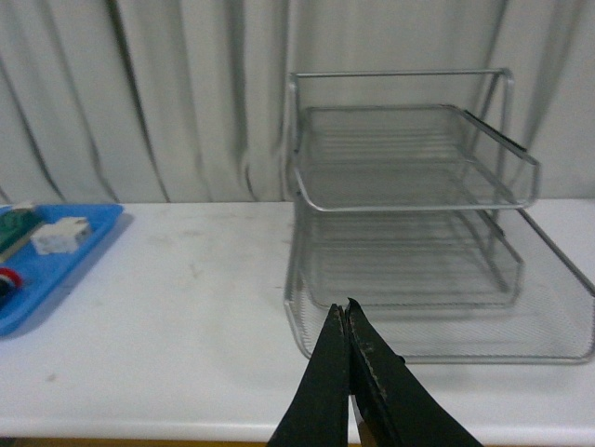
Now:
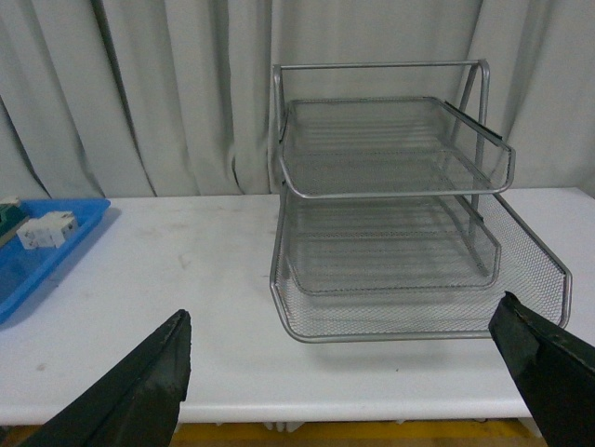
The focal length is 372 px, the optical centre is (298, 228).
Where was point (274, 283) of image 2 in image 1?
[288, 299]
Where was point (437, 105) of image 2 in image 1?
[456, 114]
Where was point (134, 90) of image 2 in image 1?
[149, 97]
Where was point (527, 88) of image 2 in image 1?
[551, 97]
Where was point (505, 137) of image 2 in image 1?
[528, 147]
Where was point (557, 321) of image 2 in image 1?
[587, 345]
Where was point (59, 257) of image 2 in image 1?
[72, 263]
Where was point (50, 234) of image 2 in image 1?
[64, 240]
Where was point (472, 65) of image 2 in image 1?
[494, 74]
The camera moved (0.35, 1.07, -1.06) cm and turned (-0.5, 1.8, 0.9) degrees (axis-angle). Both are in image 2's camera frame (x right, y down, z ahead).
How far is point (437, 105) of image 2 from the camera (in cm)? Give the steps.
Same point in image 1: (456, 114)
Lens distortion: small
Corrected for the turn = (456, 114) rotated by (0.5, -1.8, -0.9) degrees = (441, 110)
Disparity in y = 110 - 105 = 5 px, too small to triangulate
Depth by eye ≈ 64.5 cm
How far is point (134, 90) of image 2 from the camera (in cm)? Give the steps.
Same point in image 1: (149, 97)
Lens distortion: small
Corrected for the turn = (149, 97) rotated by (0.5, -1.8, -0.9) degrees = (133, 94)
Disparity in y = 94 - 90 = 4 px, too small to triangulate
Depth by eye ≈ 61.5 cm
